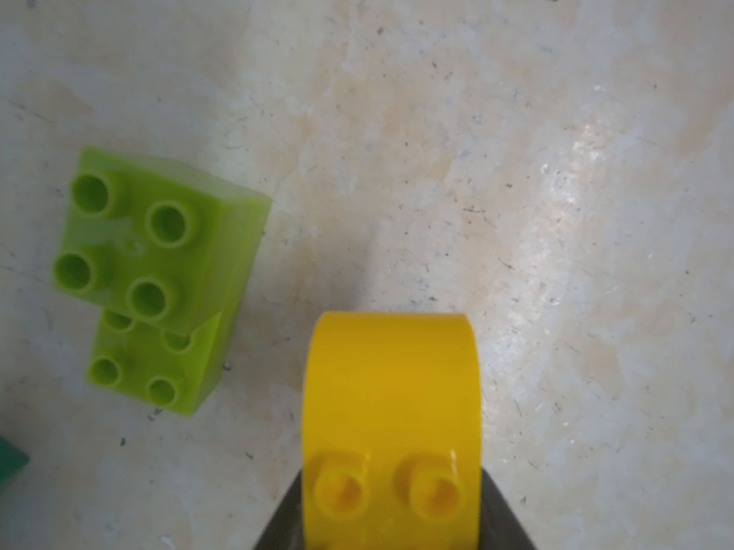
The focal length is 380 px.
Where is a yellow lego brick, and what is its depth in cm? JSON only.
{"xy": [390, 384], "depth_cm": 6.5}
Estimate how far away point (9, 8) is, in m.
0.106
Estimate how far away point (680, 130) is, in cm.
11.7
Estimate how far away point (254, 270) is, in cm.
12.1
